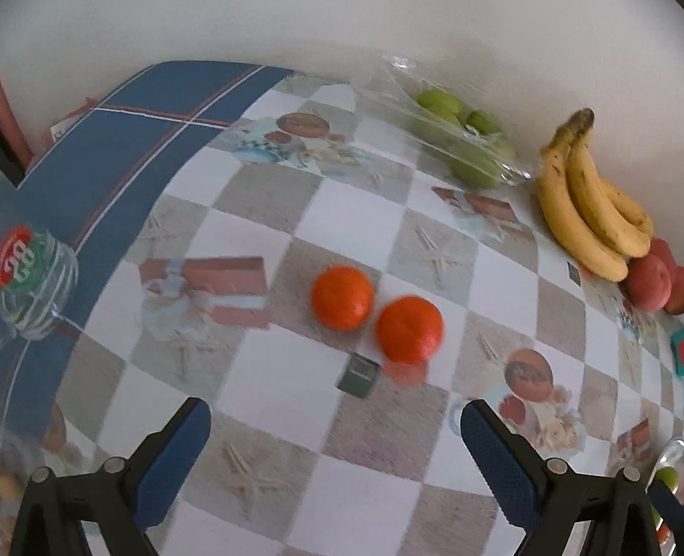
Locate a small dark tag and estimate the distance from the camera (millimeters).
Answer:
(358, 381), 173 millimeters

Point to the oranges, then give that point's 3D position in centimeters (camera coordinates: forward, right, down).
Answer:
[409,328], at (16.0, 3.7, 2.7)

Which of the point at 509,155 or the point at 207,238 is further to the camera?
the point at 509,155

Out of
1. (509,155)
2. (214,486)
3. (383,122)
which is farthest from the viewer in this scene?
(383,122)

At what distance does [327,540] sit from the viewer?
0.125 m

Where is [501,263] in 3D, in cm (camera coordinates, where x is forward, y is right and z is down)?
(22.8, 13.0, -1.5)

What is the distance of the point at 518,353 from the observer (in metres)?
0.196

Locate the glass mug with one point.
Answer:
(9, 268)

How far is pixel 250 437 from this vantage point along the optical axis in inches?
5.84

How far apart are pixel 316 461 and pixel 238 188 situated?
19.5 centimetres

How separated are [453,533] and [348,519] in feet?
0.234

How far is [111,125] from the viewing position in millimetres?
255

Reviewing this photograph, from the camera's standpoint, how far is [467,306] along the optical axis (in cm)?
20.6

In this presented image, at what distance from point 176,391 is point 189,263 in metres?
0.085

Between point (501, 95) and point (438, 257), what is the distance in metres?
0.243

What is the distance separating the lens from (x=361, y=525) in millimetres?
133

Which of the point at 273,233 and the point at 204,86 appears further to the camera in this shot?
the point at 204,86

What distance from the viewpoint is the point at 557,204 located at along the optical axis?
23.7 cm

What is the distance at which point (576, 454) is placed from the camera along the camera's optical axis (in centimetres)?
16.4

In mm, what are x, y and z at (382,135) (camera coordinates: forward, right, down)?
(283, 41, -143)

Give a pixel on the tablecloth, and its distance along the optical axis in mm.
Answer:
(378,483), 146 mm
